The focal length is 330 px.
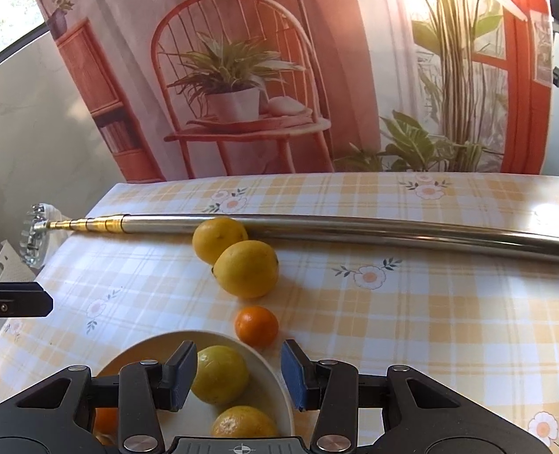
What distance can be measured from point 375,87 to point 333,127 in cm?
14.3

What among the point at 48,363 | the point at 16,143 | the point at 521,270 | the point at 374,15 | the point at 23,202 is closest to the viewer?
the point at 521,270

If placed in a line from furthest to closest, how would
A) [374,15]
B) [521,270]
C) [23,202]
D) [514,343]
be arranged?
[23,202] > [374,15] > [521,270] > [514,343]

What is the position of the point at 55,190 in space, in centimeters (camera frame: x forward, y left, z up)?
(113.9, 92.3, 18.5)

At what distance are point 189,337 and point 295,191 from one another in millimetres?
259

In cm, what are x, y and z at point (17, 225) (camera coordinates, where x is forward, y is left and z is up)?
(109.8, 112.6, 4.6)

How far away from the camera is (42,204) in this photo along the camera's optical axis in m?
0.617

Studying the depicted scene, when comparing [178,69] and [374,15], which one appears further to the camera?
[178,69]

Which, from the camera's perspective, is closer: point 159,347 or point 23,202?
point 159,347

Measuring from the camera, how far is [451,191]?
387mm

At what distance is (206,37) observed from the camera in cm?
64.3

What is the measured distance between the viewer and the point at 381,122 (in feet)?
2.195

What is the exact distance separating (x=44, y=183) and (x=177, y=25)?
0.917 m

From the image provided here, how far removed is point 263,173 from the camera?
2.842 ft

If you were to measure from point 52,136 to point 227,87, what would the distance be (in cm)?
82.8

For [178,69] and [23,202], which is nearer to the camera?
[178,69]

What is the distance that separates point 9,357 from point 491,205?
0.673 metres

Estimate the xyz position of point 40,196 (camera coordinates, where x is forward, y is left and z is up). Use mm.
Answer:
(1112, 992, 163)

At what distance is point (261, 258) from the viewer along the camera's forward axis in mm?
296

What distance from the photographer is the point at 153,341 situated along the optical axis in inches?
10.56

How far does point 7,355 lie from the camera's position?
0.318 m

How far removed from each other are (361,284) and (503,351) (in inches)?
5.99

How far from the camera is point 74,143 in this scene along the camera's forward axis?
110.5cm
